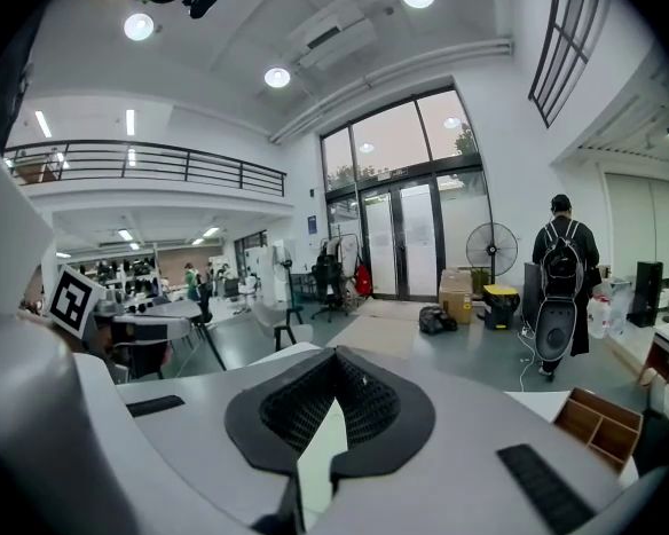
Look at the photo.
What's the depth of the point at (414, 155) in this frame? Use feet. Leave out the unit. 9.6
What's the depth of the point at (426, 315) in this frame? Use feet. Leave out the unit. 7.2
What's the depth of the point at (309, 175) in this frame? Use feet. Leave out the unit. 13.6
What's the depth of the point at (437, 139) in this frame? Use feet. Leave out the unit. 8.5
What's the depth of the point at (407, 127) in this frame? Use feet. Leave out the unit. 9.5
